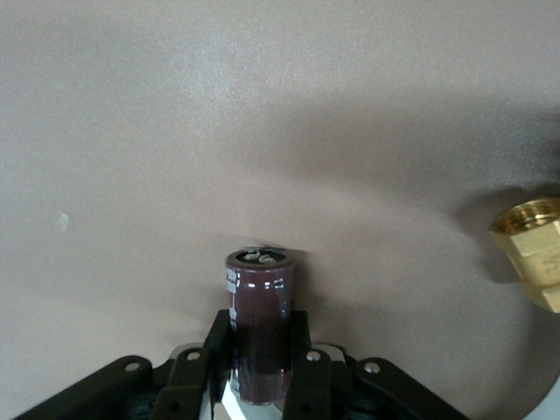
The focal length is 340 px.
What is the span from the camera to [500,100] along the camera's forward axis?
124mm

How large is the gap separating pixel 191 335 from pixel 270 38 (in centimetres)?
14.9

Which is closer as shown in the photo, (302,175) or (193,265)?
(302,175)

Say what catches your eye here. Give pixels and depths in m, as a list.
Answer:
- capacitor [261,316]: 0.138 m

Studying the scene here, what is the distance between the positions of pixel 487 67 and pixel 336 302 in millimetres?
113

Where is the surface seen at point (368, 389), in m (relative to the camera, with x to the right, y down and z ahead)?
(0.026, 0.054, 0.103)

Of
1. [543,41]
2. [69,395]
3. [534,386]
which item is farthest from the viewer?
[534,386]

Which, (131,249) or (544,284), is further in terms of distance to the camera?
(131,249)

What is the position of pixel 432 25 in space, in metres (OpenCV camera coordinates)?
(0.054, -0.068, 0.122)

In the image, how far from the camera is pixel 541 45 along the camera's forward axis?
0.117 m

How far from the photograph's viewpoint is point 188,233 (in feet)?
0.538

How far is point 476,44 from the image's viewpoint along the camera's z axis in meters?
0.121

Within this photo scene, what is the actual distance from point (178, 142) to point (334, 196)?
74 millimetres

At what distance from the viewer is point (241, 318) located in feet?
0.461

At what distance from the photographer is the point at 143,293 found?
179 millimetres

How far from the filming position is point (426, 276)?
0.147 m

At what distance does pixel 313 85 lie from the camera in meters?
0.135

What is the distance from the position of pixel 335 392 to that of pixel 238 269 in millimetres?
57
